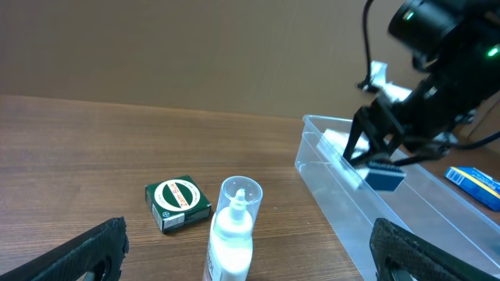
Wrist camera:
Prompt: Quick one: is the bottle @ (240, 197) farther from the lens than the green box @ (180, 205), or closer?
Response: closer

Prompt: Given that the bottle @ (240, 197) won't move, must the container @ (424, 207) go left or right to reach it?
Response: left

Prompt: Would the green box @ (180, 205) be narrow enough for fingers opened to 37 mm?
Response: nope

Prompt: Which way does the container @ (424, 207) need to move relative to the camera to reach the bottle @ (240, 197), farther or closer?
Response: closer

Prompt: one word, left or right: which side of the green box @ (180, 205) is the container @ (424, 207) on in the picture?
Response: right

